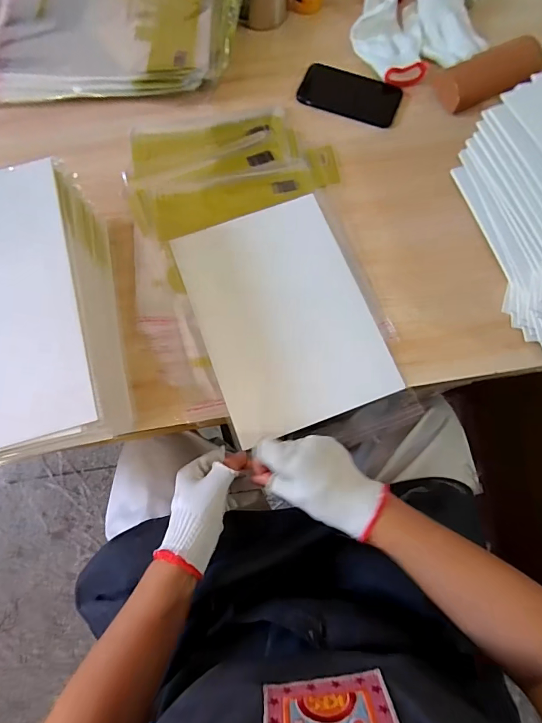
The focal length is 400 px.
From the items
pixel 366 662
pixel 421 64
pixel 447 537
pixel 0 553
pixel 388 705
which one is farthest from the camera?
pixel 0 553

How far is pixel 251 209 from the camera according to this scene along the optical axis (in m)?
0.56

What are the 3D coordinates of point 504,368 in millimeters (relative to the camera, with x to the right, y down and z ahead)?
(286, 8, 493)

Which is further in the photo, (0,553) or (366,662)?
(0,553)

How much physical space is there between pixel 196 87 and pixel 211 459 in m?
0.53

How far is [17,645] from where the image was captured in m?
1.10

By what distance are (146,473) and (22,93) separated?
57.7 centimetres

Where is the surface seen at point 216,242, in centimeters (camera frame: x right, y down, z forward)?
(-6.9, -15.3, 51.5)

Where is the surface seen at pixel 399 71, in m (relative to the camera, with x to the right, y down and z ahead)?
(0.187, -0.422, 0.586)

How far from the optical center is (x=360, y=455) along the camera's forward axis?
23.83 inches

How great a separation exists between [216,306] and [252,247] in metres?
0.09

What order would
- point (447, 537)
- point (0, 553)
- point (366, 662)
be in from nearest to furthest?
point (366, 662) → point (447, 537) → point (0, 553)

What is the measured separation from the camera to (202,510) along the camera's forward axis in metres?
0.40

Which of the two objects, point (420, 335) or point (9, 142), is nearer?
point (420, 335)

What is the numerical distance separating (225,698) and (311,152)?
0.61m

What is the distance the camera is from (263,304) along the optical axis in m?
0.51

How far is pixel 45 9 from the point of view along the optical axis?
2.050 feet

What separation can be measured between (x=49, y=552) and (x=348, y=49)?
138.5cm

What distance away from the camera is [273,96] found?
594 mm

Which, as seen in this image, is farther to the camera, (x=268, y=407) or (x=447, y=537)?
(x=268, y=407)

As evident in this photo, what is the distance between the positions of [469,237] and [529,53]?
29.2cm

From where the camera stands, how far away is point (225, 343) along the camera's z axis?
497mm

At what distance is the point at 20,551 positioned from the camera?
3.715 ft
